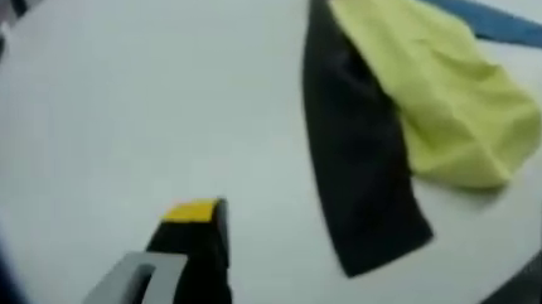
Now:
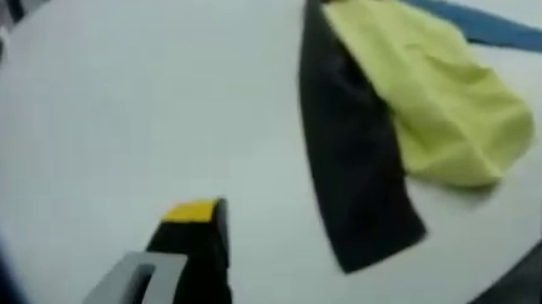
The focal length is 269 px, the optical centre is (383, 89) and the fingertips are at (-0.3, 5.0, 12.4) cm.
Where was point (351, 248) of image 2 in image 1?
[354, 250]
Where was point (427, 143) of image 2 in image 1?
[434, 142]
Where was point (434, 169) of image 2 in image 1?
[442, 170]
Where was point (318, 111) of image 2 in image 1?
[322, 106]
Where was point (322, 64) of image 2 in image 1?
[326, 59]
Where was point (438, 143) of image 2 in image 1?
[445, 142]
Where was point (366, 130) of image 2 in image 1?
[371, 127]
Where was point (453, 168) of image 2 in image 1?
[461, 169]
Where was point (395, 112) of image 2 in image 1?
[401, 109]
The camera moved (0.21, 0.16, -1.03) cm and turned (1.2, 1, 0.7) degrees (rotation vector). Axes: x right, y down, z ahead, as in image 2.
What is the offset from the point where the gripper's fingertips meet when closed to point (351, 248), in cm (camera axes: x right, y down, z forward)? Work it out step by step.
Same point in image 1: (354, 250)
Lens distortion: large, but it mostly cancels out here
With the camera's turn undone = (354, 250) rotated by (-1.2, -1, -0.7) degrees = (351, 258)
Disparity in y = 258 - 248 = 10 px
Pixels from centre = 258 - 89 = 169 px
Depth = (focal length * move down - pixels from centre * move ahead) / disparity = (269 * 0.16 - 169 * (-1.03)) / 10 = (43.04 - (-174.07)) / 10 = 217.11 / 10 = 21.7 cm
Right of the camera ≈ -2.9 cm
Down from the camera ≈ 14.7 cm
Offset = (right, down, depth) - fingertips = (-2.9, 14.7, 21.7) - (-0.3, 5.0, 12.4) = (-2.6, 9.7, 9.3) cm
Between the fingers? no
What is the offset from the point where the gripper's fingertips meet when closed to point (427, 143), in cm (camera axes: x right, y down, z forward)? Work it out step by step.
Same point in image 1: (434, 142)
Lens distortion: small
With the camera's turn undone = (434, 142) rotated by (-1.2, -1, -0.7) degrees = (430, 147)
Disparity in y = 147 - 143 = 4 px, too small to triangulate
Depth ≈ 28.2 cm
Right of the camera ≈ 4.8 cm
Down from the camera ≈ 5.7 cm
Offset = (right, down, depth) - fingertips = (4.8, 5.7, 28.2) - (-0.3, 5.0, 12.4) = (5.1, 0.7, 15.8) cm
Between the fingers? no
